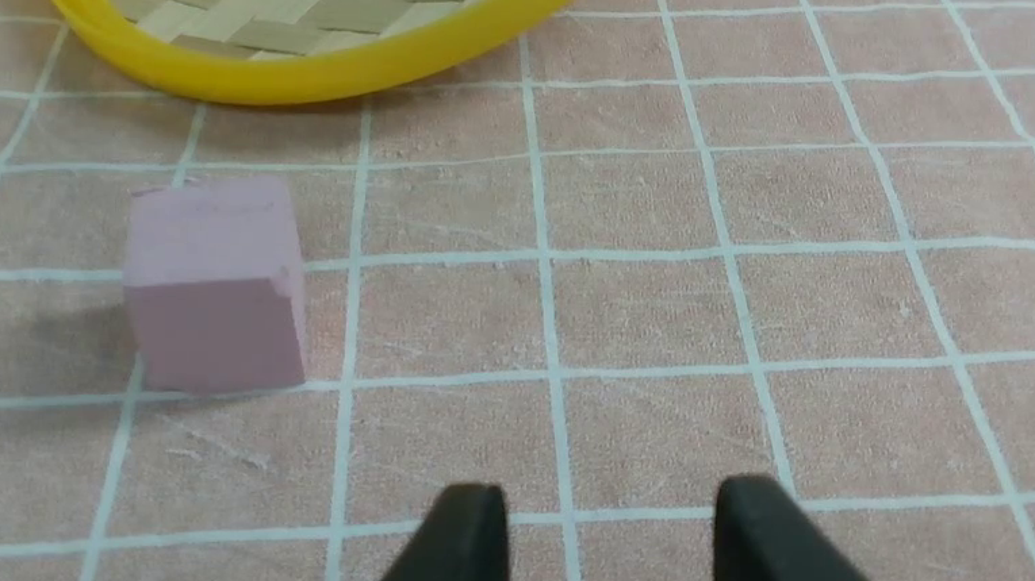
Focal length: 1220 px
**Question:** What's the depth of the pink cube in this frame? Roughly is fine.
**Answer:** 10 inches.

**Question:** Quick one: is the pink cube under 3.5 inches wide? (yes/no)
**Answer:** Yes.

